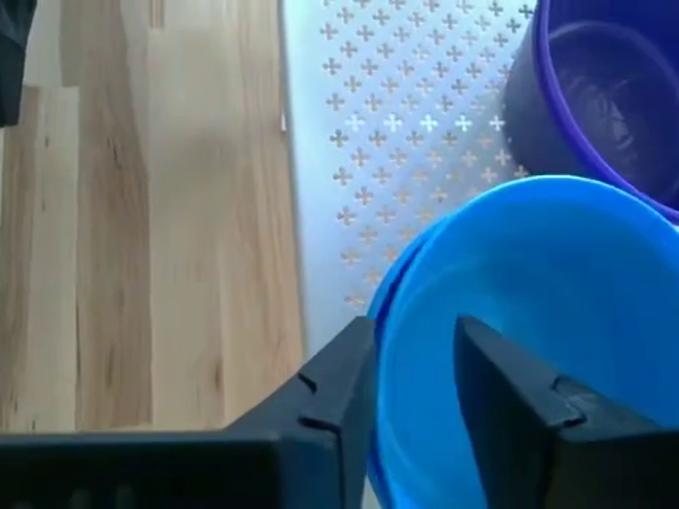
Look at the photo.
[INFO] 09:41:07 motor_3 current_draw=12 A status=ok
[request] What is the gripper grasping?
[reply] The rim of a blue container
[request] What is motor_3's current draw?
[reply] 12 A
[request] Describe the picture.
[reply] A robot's black gripper is at the rim of stacked blue containers, with a purple one nearby, beside a perforated metal surface and a wooden surface.
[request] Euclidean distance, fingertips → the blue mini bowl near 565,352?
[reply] 8.5 centimetres
